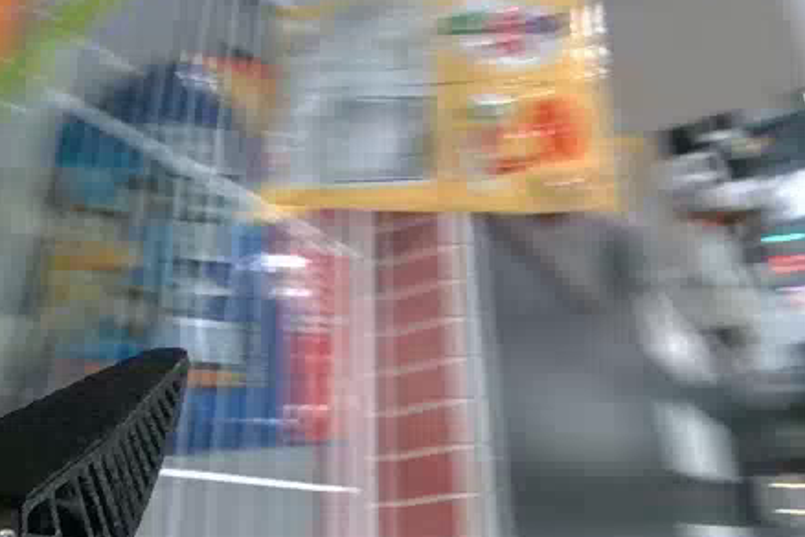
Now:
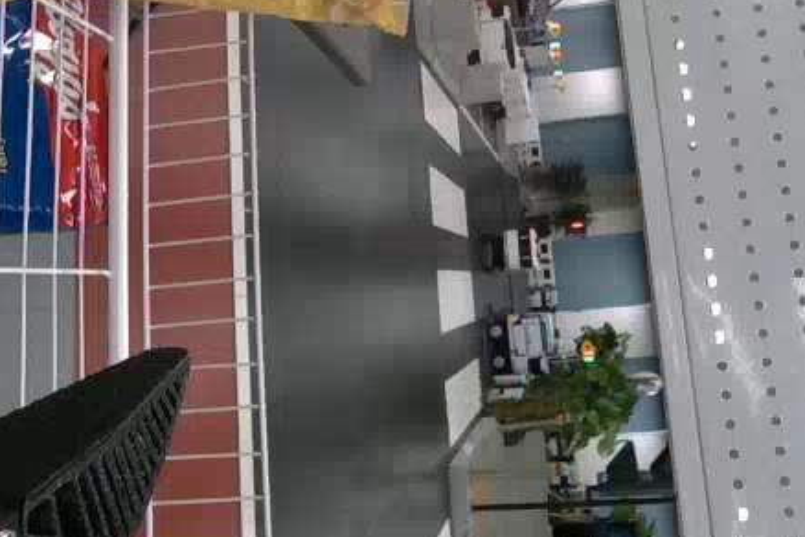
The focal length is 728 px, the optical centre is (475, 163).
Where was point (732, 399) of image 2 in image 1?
out of view
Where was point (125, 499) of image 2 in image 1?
on the gripper
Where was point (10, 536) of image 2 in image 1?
on the gripper
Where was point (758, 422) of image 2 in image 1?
out of view
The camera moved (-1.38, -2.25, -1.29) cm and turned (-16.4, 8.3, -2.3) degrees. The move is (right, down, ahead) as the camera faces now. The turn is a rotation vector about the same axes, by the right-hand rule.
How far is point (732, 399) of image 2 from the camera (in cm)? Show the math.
Match in image 1: out of view, so can't triangulate
Depth ≈ 41.0 cm
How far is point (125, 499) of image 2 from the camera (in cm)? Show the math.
Match in image 1: it moves with the camera, so can't triangulate
Depth ≈ 11.6 cm
